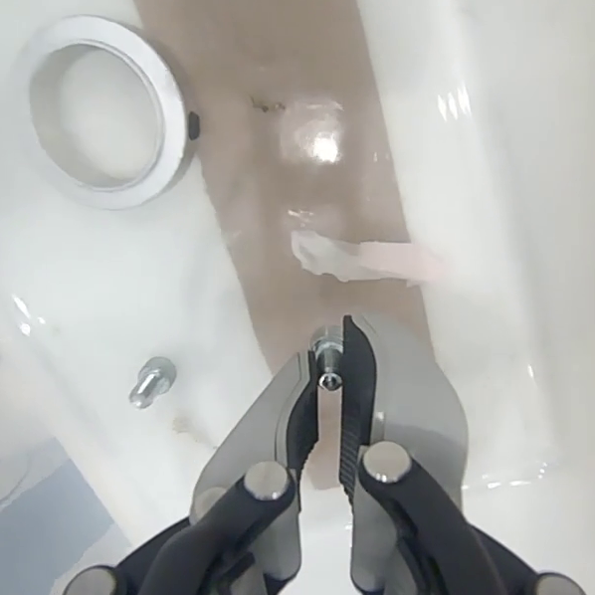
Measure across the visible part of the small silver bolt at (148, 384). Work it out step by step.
Real span ≈ 2.1 cm
Edges: (130, 403), (171, 362)
Span in the image = √((171 - 130)² + (403 - 362)²) = 58 px
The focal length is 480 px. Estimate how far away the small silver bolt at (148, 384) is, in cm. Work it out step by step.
Depth = focal length × real span / span in the image = 480 × 2.1 / 58 = 17.4 cm
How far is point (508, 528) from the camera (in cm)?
21.8
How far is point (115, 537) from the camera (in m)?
0.216
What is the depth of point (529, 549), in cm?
22.4
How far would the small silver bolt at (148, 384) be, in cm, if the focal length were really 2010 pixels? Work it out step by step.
Depth = focal length × real span / span in the image = 2010 × 2.1 / 58 = 72.8 cm
